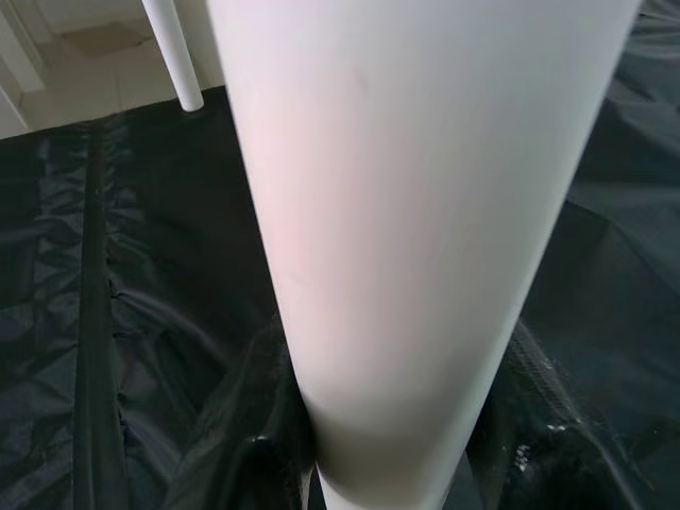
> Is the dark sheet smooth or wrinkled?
Wrinkled and creased
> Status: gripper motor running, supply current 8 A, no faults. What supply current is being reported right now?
The reported supply current is 8 A.
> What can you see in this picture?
I can see a large white tapered cylinder close up, a thinner white pole, a shiny black sheet and a bit of pale floor.
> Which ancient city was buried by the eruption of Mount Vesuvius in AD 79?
Pompeii
> Find the difference in distance from the camera, the spot at pixel (639, 213) versus the gripped leg at (413, 214). Don't use digits.
twenty-six centimetres
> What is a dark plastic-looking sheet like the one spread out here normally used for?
A sheet like that is normally used to cover and protect a surface.
> Depth comparison between the spot at pixel (89, 482) and the spot at pixel (87, 394): which is farther?
the spot at pixel (87, 394)
